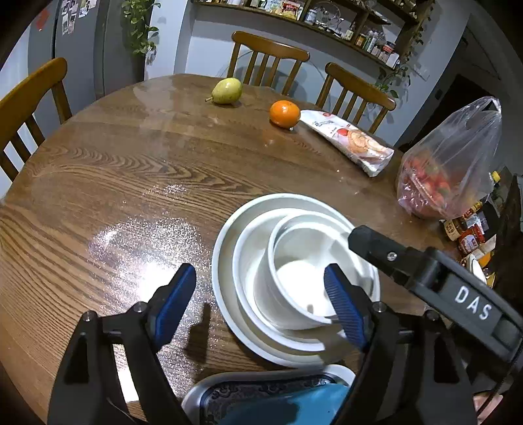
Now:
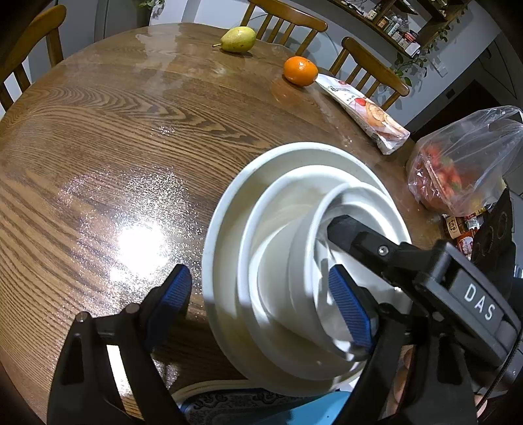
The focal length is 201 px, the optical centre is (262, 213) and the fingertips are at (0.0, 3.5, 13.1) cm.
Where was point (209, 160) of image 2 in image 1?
[213, 209]
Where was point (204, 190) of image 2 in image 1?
[212, 234]
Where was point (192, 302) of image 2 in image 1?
[210, 318]
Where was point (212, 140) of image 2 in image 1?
[214, 193]
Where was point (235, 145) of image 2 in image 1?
[233, 195]
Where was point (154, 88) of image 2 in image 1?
[160, 149]
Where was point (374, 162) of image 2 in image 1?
[361, 187]
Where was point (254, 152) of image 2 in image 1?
[248, 199]
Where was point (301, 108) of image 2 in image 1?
[288, 150]
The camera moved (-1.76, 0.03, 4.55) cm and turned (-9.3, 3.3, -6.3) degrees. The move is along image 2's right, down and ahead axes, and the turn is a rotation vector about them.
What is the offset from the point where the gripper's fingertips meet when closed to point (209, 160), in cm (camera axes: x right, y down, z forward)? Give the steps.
Same point in image 1: (213, 209)
Lens distortion: too large to triangulate
Estimated depth ≈ 15.9 cm
Right of the camera ≈ -4.4 cm
Down from the camera ≈ -4.5 cm
From the fingertips = (right, down, depth) - fingertips = (-4.4, -4.5, 15.9) - (0.0, 3.5, 13.1) = (-4.4, -8.0, 2.8) cm
Between the fingers? no
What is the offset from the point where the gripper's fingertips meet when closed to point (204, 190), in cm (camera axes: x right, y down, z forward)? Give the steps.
Same point in image 1: (212, 234)
Lens distortion: small
With the camera's turn undone = (212, 234) rotated by (9.3, -3.3, 6.3) degrees = (199, 195)
Parallax in x = 199 - 204 = -5 px, too small to triangulate
Estimated depth ≈ 14.6 cm
Right of the camera ≈ -4.4 cm
Down from the camera ≈ -1.7 cm
From the fingertips = (right, down, depth) - fingertips = (-4.4, -1.7, 14.6) - (0.0, 3.5, 13.1) = (-4.4, -5.2, 1.5) cm
Between the fingers? no
